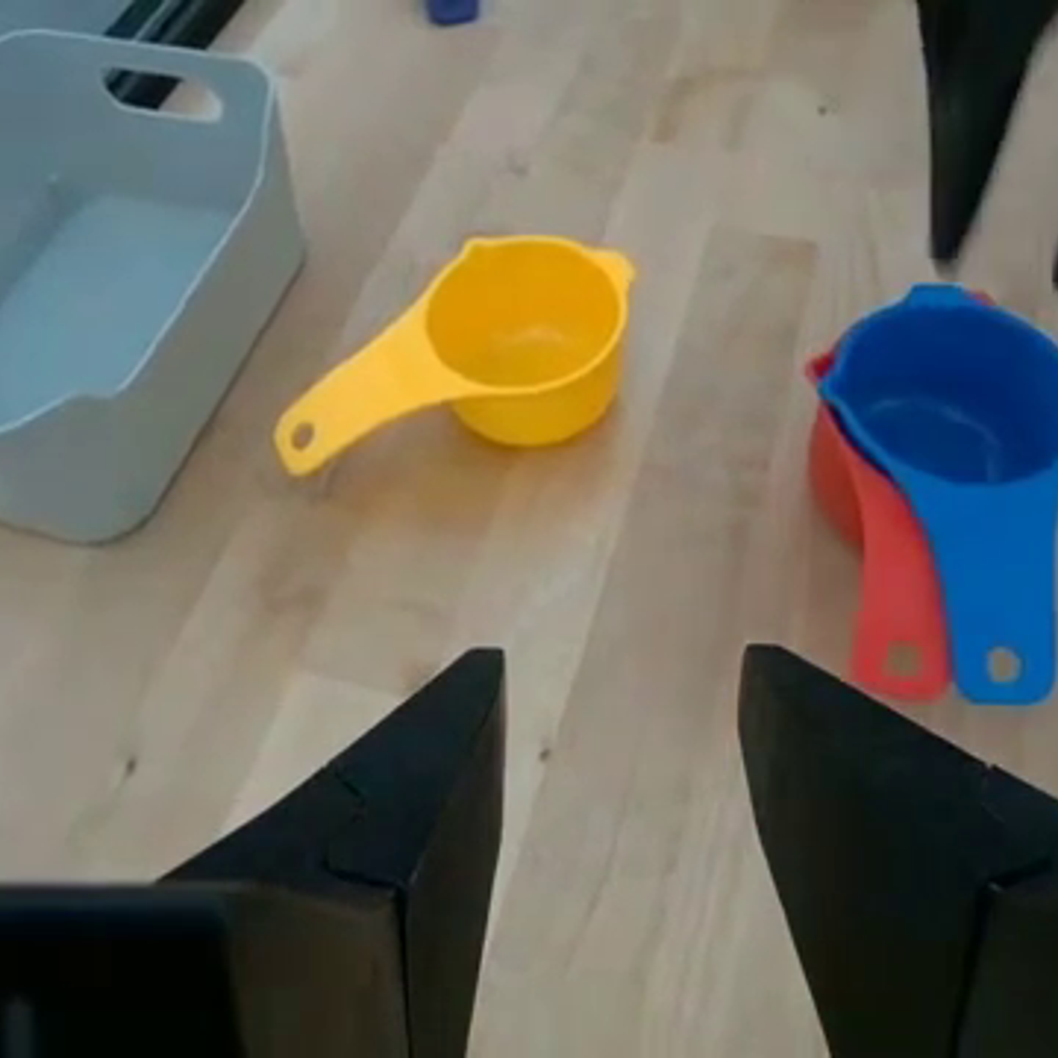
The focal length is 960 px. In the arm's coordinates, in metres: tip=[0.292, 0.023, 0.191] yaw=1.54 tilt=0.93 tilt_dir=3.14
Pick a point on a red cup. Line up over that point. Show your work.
Red cup: at (877, 574)
Spot straight below the gripper: (603, 983)
Offset right in the picture: about 0.084 m
Offset up in the picture: about 0.104 m
Picture right, in the arm's axes = (cos(yaw), sin(yaw)) = (cos(1.54), sin(1.54)) = (0.031, 1.000)
Picture up, in the arm's axes = (-sin(yaw), cos(yaw)) = (-1.000, 0.031)
Move = offset right * picture right + offset up * picture up = 0.084 * (0.031, 1.000) + 0.104 * (-1.000, 0.031) = (-0.101, 0.087) m
Target = tip + move = (0.292, 0.023) + (-0.101, 0.087) = (0.191, 0.110) m
Distance to move = sqrt((-0.101)^2 + 0.087^2) = 0.133 m
Lined up to begin with (within 0.02 m)? 0.133 >= 0.02, so no
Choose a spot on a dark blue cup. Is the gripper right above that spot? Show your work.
Dark blue cup: at (953, 418)
Spot straight below the gripper: (603, 983)
Offset right in the picture: about 0.135 m
Offset up in the picture: about 0.187 m
Picture right, in the arm's axes = (cos(yaw), sin(yaw)) = (cos(1.54), sin(1.54)) = (0.031, 1.000)
Picture up, in the arm's axes = (-sin(yaw), cos(yaw)) = (-1.000, 0.031)
Move = offset right * picture right + offset up * picture up = 0.135 * (0.031, 1.000) + 0.187 * (-1.000, 0.031) = (-0.183, 0.141) m
Target = tip + move = (0.292, 0.023) + (-0.183, 0.141) = (0.109, 0.164) m
Distance to move = sqrt((-0.183)^2 + 0.141^2) = 0.231 m
Lined up (within 0.02 m)? 0.231 >= 0.02, so no
